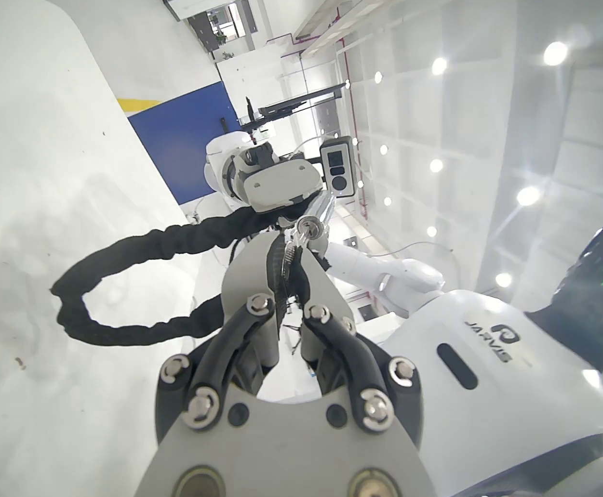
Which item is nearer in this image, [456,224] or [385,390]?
[385,390]

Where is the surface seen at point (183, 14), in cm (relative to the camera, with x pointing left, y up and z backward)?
(225.6, 452.4, -404.1)

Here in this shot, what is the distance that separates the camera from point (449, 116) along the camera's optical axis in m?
3.84

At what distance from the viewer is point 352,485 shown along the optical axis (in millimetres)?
46

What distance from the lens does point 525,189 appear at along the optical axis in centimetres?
311.5

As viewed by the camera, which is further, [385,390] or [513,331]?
[513,331]

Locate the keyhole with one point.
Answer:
[311,228]

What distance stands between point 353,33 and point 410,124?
2.69 m

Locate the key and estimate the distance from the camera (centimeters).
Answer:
(285, 258), 12.2 centimeters

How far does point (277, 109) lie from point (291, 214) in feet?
7.85

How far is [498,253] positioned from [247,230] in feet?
16.04

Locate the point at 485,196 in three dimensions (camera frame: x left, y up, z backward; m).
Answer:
(-2.935, 0.836, -3.705)

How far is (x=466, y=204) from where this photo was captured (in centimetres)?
408.7

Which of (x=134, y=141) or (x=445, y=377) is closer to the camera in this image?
(x=445, y=377)

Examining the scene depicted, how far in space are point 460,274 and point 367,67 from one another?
16.410 ft

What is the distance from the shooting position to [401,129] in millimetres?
4965

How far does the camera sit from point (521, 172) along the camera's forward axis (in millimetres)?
3083

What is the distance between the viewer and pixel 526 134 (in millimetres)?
2874

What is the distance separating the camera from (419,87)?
4164 mm
